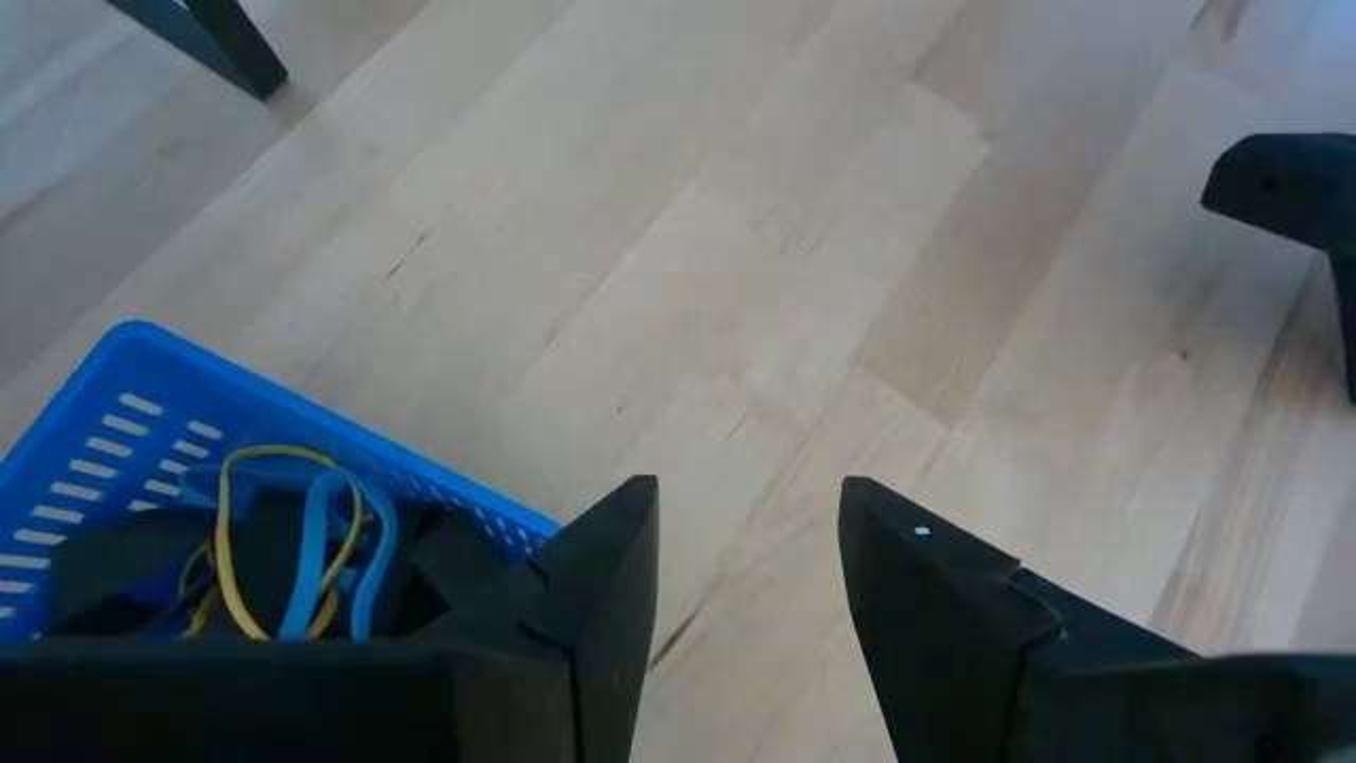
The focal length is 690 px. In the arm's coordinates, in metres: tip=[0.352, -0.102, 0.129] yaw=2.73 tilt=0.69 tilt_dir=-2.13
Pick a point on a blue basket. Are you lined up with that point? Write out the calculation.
Blue basket: pixel (147, 371)
Spot straight below the gripper: (667, 570)
Offset right in the image ≈ -0.155 m
Offset up in the image ≈ 0.050 m
Image right, in the arm's axes = (cos(yaw), sin(yaw)) = (cos(2.73), sin(2.73)) = (-0.916, 0.400)
Image up, in the arm's axes = (-sin(yaw), cos(yaw)) = (-0.400, -0.916)
Move = offset right * image right + offset up * image up = -0.155 * (-0.916, 0.400) + 0.050 * (-0.400, -0.916) = (0.122, -0.108) m
Target = tip + move = (0.352, -0.102) + (0.122, -0.108) = (0.474, -0.210) m
Length of the move = sqrt(0.122^2 + (-0.108)^2) = 0.163 m
Lined up (within 0.02 m)? 0.163 >= 0.02, so no
